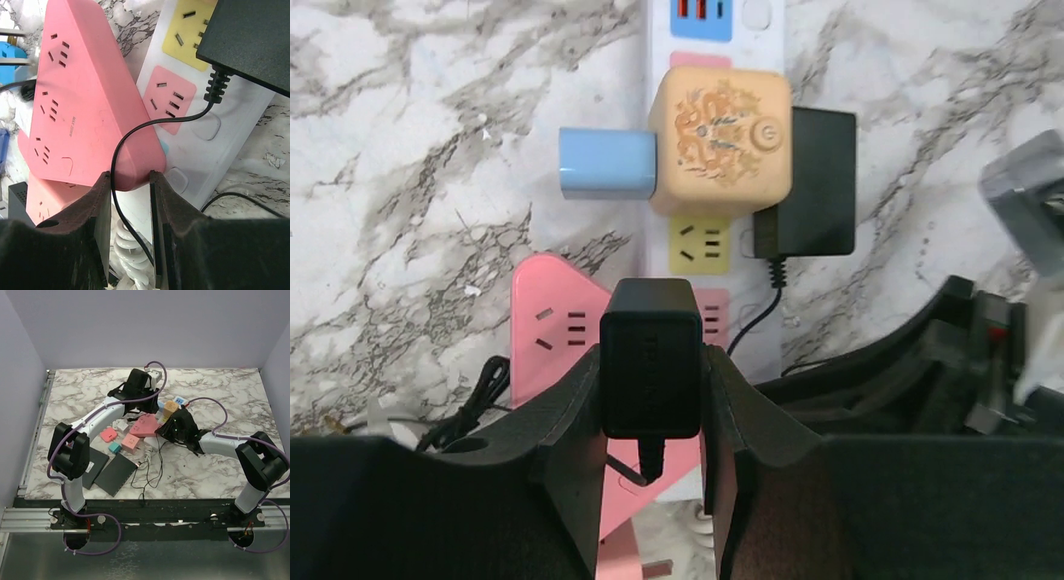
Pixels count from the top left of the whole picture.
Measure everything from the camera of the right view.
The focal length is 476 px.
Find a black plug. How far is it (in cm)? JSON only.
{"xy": [649, 363], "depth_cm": 13.4}
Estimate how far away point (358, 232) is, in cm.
24.8
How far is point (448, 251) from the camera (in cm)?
25.9
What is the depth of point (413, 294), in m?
0.256
